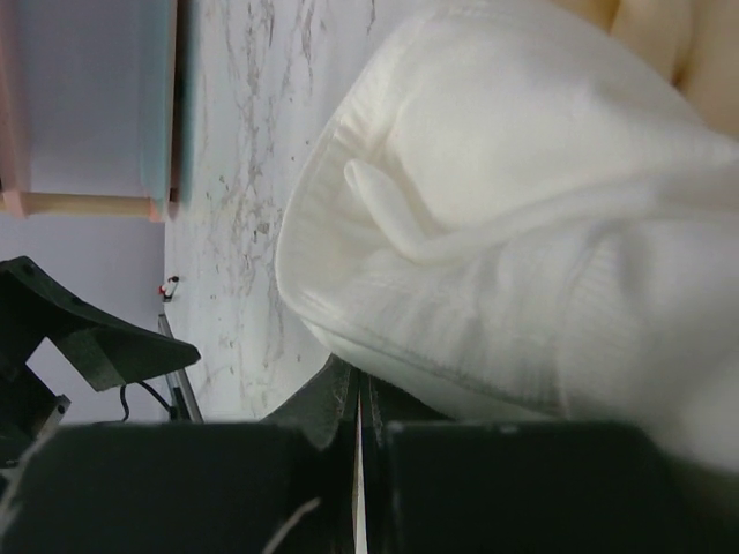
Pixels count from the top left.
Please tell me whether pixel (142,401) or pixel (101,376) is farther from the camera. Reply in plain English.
My answer is pixel (142,401).

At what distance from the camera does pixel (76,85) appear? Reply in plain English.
Roughly 66.1 cm from the viewpoint.

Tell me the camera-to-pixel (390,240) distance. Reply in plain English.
It's roughly 13.1 cm from the lens.

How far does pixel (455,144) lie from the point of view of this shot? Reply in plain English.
Approximately 12.5 cm.

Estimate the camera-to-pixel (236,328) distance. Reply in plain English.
Its depth is about 41.4 cm.

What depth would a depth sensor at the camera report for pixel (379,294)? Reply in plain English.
12.6 cm from the camera.

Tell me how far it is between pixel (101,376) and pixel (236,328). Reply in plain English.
The distance is about 12.9 cm.

